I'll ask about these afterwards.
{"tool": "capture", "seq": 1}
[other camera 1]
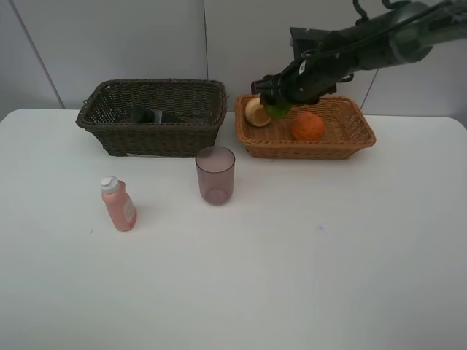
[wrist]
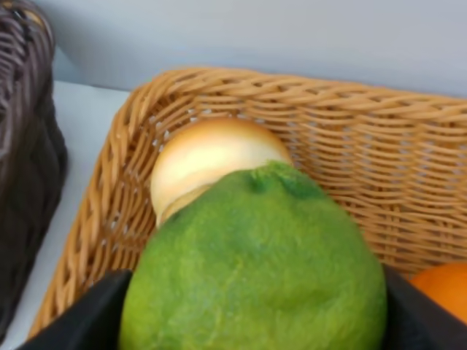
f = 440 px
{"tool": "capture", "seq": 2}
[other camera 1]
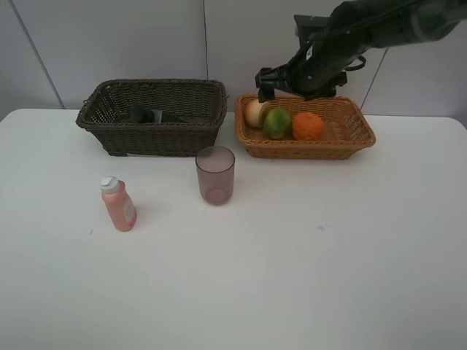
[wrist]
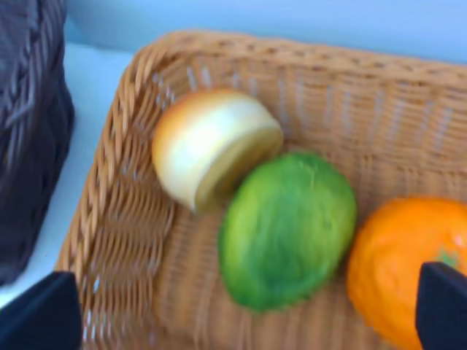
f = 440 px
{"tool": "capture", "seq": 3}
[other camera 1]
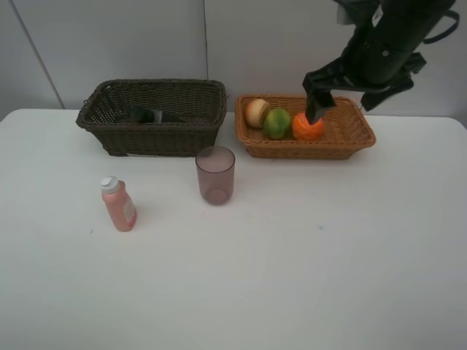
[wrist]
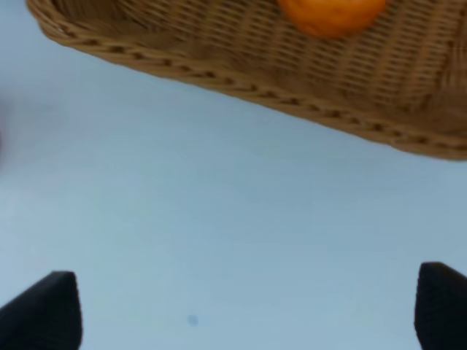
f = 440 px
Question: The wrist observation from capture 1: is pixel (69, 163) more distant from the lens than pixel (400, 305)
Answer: yes

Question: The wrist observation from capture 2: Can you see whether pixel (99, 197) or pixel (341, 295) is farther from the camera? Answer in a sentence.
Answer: The farther one is pixel (341, 295).

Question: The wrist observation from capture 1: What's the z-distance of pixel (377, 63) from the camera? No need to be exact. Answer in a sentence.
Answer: Pixel (377, 63) sits about 0.23 m away.

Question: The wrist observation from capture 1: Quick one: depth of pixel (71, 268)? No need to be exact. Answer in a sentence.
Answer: It's roughly 0.18 m from the lens.

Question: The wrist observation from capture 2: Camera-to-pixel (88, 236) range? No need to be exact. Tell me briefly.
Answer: 0.21 m from the camera.

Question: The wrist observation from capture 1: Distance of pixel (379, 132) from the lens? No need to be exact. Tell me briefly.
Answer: About 0.21 m from the camera.

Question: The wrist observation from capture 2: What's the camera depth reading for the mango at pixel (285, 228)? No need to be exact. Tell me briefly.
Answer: Somewhere near 0.21 m.

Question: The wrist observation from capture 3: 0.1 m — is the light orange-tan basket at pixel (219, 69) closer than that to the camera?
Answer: no

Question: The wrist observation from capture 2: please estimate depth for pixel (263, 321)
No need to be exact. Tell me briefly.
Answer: Close to 0.25 m.

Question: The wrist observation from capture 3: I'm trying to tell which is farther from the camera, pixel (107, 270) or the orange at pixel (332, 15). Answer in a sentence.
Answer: Pixel (107, 270) sits farther back.

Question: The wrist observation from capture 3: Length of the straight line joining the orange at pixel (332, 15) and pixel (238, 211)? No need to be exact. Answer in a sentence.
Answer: I'd say 0.14 m.

